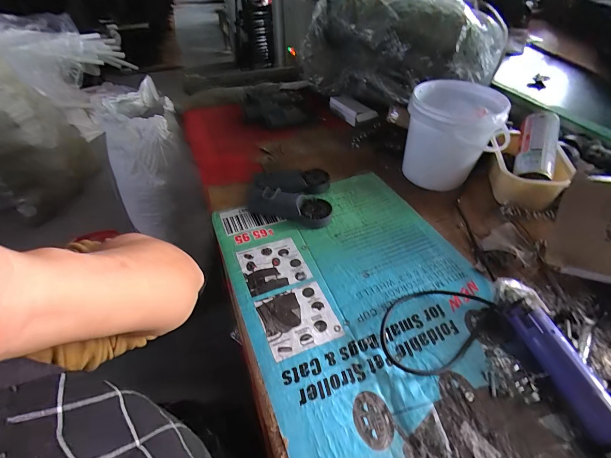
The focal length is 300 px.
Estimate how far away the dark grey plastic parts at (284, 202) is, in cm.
62.2
